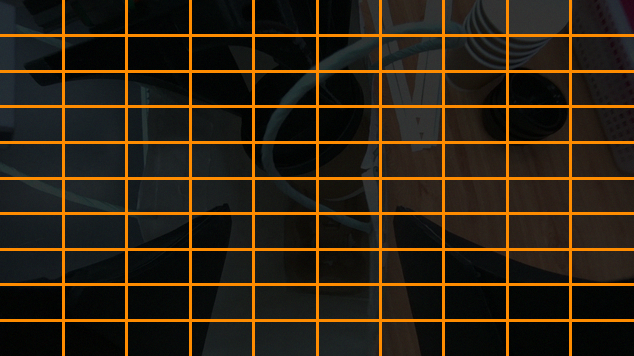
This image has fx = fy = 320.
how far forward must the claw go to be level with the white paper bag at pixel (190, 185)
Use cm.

5.0 centimetres

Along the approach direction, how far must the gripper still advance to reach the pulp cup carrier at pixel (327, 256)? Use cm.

9.6 centimetres

